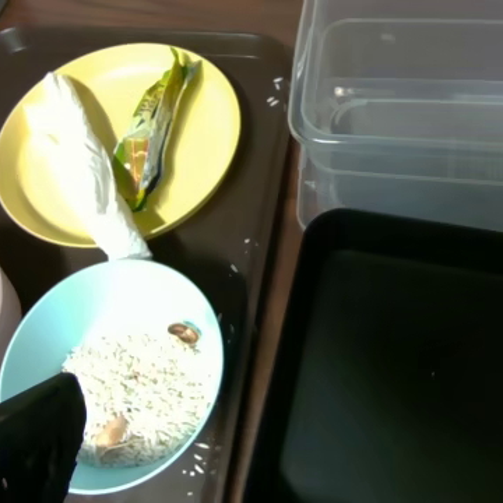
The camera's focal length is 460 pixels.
Because of the black tray at pixel (443, 313), which side of the frame is the safe lane, left or right?
left
To centre the yellow plate at pixel (115, 71), which direction would be productive to pan, right or left?
left
